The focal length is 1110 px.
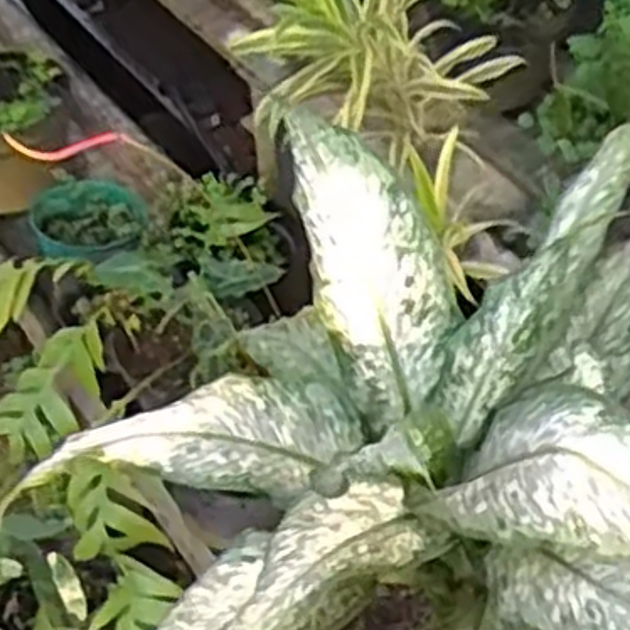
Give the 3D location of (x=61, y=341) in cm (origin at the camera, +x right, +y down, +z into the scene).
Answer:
(-31.9, 3.5, 142.4)

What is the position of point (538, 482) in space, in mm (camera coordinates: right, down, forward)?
(128, 96, 625)

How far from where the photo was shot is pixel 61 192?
1.58 metres

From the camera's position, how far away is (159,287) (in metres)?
1.29

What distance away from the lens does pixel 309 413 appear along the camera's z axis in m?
0.79

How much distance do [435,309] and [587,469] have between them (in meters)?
0.19

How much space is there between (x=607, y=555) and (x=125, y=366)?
2.897 feet

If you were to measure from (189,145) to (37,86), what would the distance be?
0.972ft

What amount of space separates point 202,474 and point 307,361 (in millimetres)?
184

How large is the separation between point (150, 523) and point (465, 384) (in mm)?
497

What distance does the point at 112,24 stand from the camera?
216.1 centimetres

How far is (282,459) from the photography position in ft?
2.52

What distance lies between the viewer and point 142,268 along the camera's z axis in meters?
1.28

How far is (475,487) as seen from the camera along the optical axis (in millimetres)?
665

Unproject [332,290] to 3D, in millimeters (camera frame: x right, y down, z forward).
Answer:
(13, -16, 785)

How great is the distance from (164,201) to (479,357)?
2.853 ft

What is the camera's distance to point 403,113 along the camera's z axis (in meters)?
1.06

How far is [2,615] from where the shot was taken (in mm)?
1545
